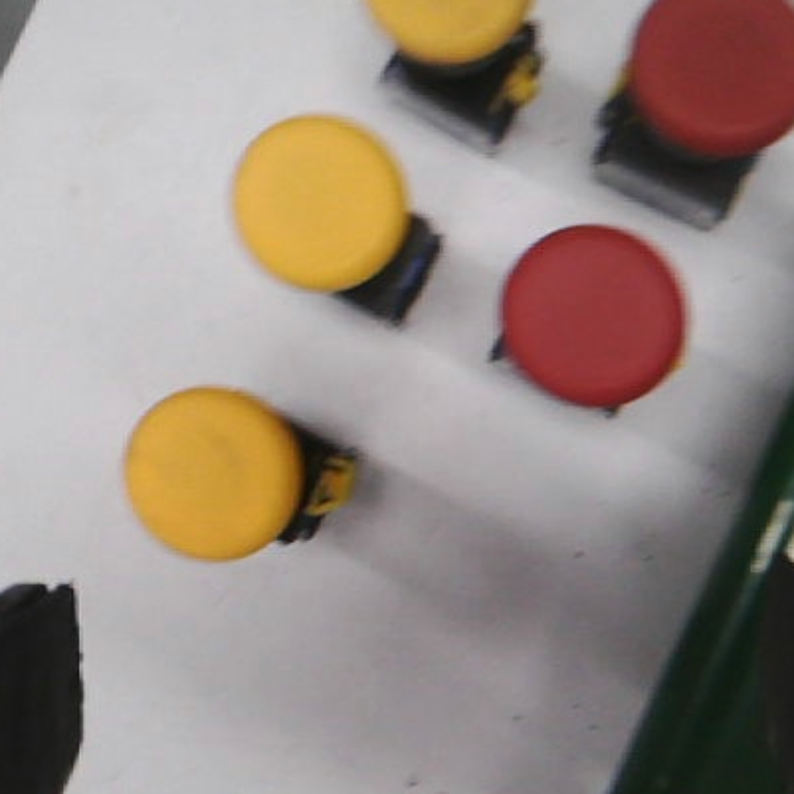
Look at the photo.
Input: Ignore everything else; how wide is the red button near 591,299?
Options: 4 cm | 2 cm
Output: 4 cm
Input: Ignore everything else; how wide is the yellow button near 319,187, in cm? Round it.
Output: 4 cm
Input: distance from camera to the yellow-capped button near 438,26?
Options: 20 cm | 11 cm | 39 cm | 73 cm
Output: 20 cm
